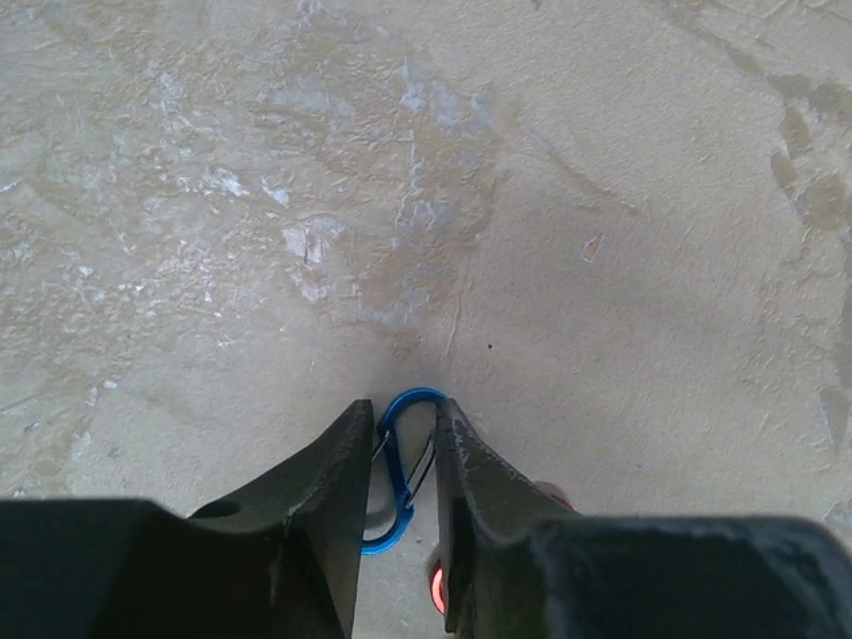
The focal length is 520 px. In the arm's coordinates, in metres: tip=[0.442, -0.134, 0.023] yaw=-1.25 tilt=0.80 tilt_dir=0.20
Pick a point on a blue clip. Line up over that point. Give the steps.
Blue clip: pixel (401, 485)
Where the gripper would land: (402, 407)
Gap right in the image ≈ -0.001 m
Gap up in the image ≈ -0.024 m
Image right, in the arm's axes = (cos(yaw), sin(yaw)) = (cos(-1.25), sin(-1.25)) = (0.315, -0.949)
Image up, in the arm's axes = (-sin(yaw), cos(yaw)) = (0.949, 0.315)
Move = gap right × image right + gap up × image up = -0.001 × (0.315, -0.949) + (-0.024) × (0.949, 0.315) = (-0.023, -0.007) m
New position = tip + move = (0.442, -0.134) + (-0.023, -0.007) = (0.419, -0.141) m
Distance to move = √((-0.023)² + (-0.007)²) = 0.024 m
Lined up to begin with (within 0.02 m)? 0.024 ≥ 0.02, so no
